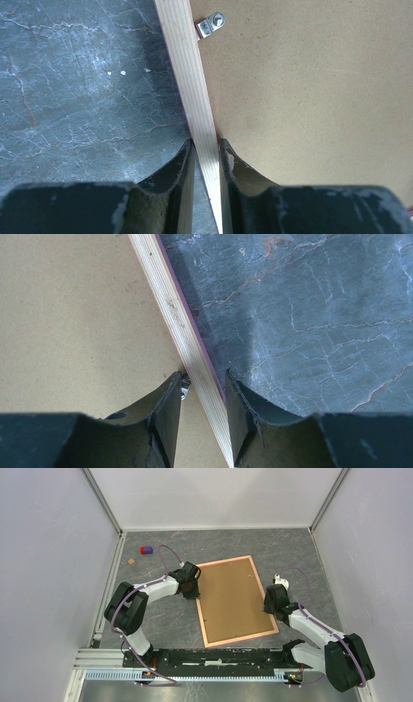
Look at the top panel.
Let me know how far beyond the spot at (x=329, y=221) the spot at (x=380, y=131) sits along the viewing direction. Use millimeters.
roughly 168 mm

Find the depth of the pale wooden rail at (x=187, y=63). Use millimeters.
roughly 116 mm

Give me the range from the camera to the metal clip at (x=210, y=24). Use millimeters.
roughly 116 mm

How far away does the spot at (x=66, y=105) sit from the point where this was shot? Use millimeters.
roughly 121 mm

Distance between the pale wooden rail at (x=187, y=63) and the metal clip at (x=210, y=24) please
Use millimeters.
roughly 25 mm

